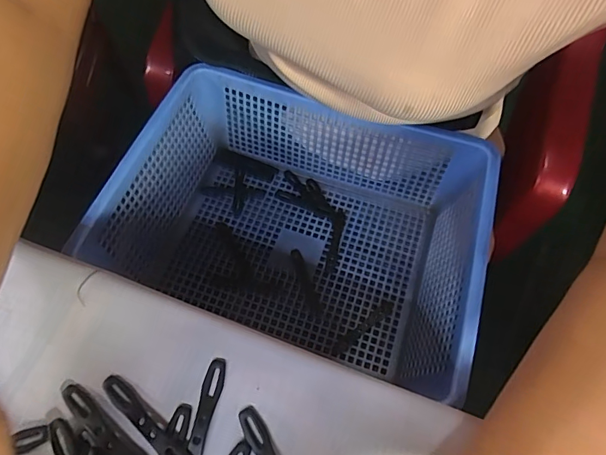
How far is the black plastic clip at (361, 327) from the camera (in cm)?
40.0
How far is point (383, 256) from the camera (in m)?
0.339
